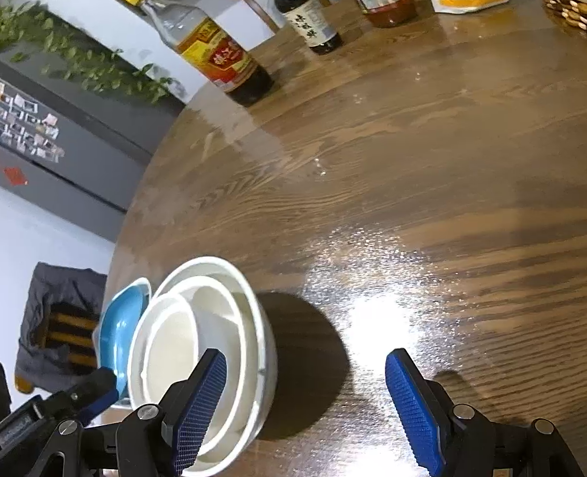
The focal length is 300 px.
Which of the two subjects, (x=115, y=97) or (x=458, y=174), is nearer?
(x=458, y=174)

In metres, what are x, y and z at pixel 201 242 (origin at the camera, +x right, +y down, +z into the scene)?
(-0.098, 0.003, 0.309)

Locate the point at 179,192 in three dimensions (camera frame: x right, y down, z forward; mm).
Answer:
(-163, -69, 405)

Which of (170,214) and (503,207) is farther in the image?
(170,214)

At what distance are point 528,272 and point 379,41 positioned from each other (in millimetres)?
309

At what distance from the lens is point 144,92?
1143 mm

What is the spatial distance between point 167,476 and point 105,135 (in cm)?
130.0

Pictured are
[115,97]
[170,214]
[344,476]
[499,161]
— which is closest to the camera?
[344,476]

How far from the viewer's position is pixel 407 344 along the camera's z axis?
0.146m

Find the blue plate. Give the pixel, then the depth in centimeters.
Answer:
(121, 326), 32.5 centimeters

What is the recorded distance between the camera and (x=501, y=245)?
136 millimetres

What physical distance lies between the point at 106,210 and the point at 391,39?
1586mm

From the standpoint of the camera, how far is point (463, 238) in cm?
15.2

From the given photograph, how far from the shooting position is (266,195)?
274mm

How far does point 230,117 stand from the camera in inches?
16.27

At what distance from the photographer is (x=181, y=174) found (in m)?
0.430

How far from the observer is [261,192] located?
0.280m

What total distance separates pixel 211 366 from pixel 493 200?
174mm
